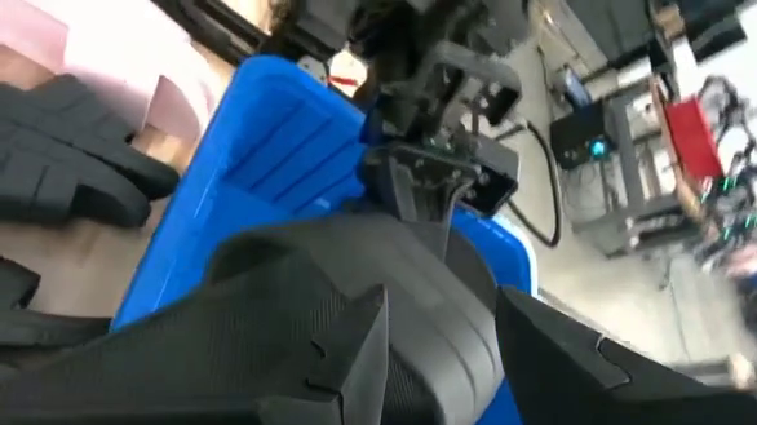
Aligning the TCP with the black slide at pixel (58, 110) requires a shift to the left.
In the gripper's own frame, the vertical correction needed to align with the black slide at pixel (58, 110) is 2.8 cm up.
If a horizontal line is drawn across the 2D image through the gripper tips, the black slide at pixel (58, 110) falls above it.
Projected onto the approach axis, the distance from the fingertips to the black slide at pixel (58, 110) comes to 26.4 cm.
